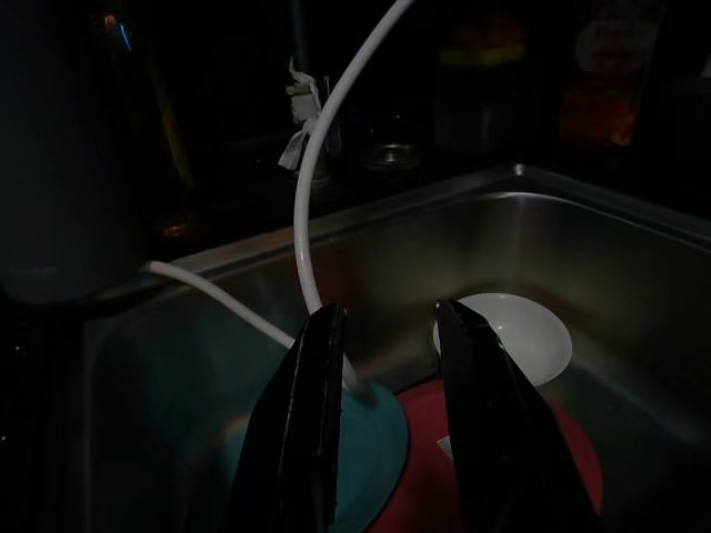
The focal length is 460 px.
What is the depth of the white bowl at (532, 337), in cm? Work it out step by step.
Actual span ~ 12.1 cm
Opposite edges: (494, 293), (562, 370)
Span in the image = sqrt((562 - 494)**2 + (370 - 293)**2) = 103 px
Distance from the camera = focal length * actual span / span in the image = 460 * 12.1 / 103 = 54.0 cm
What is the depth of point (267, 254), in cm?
43.2
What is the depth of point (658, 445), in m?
0.445
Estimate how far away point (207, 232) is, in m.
0.428
